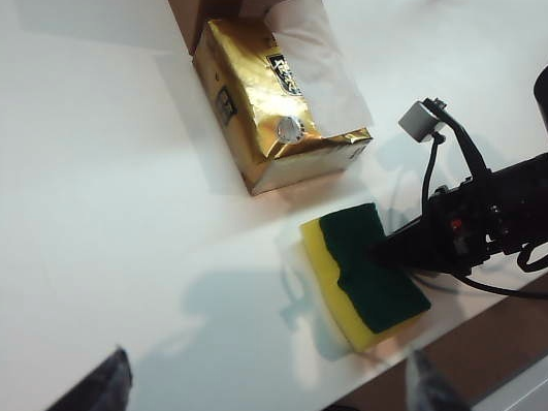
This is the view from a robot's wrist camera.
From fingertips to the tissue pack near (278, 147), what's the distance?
25.8cm

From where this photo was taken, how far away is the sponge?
35.0cm

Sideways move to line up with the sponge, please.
right 5.1cm

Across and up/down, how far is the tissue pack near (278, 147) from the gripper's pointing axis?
left 1.9cm, down 6.7cm

